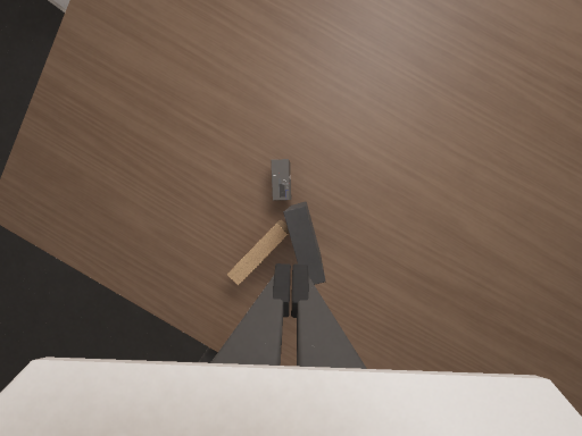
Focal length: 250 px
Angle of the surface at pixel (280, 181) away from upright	90°
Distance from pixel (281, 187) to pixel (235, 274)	16 centimetres
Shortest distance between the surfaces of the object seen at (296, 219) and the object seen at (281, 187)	1 centimetre
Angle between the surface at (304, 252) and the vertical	90°
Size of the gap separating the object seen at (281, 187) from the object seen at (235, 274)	4 centimetres
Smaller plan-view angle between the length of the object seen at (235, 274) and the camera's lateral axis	46°
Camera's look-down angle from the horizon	83°
